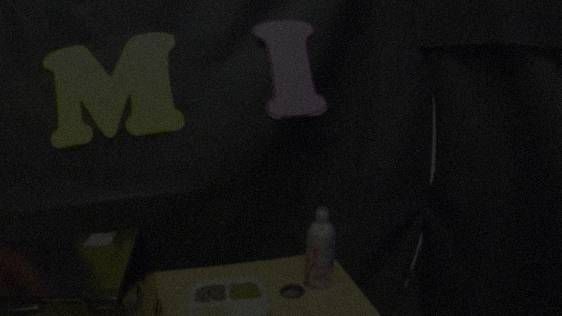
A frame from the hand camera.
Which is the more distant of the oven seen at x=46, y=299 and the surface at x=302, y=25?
It's the surface at x=302, y=25.
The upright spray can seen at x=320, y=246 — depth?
About 625 millimeters from the camera.
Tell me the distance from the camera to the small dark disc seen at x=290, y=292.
Roughly 628 millimeters.
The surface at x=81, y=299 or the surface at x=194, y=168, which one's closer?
The surface at x=81, y=299 is closer to the camera.
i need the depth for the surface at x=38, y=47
The camera is 628 millimeters from the surface at x=38, y=47.
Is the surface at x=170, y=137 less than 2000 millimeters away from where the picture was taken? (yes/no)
Yes.
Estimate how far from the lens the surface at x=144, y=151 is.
Depth: 733 millimeters.
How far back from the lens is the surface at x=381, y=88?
Around 863 millimeters.
